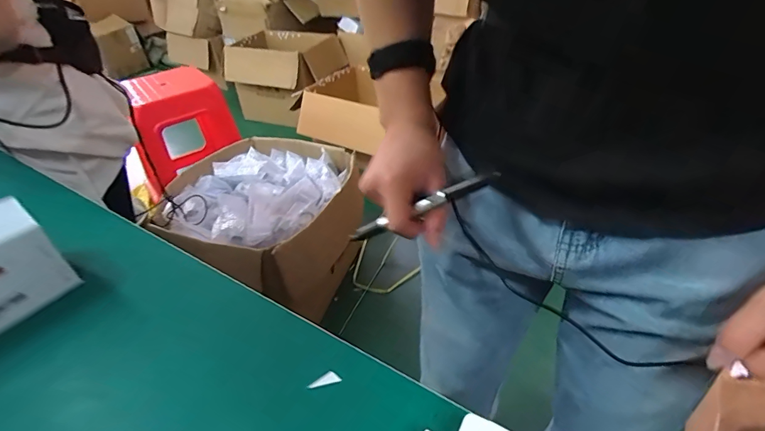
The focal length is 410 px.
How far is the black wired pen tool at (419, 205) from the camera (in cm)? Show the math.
Opposite edges: (350, 238), (499, 173)
Actual span parallel to the image plane ≈ 15.6 cm
Apparent span = sqrt((499 - 350)^2 + (238 - 173)^2) = 163 px
Depth = focal length * actual span / apparent span = 410 * 15.6 / 163 = 39.2 cm
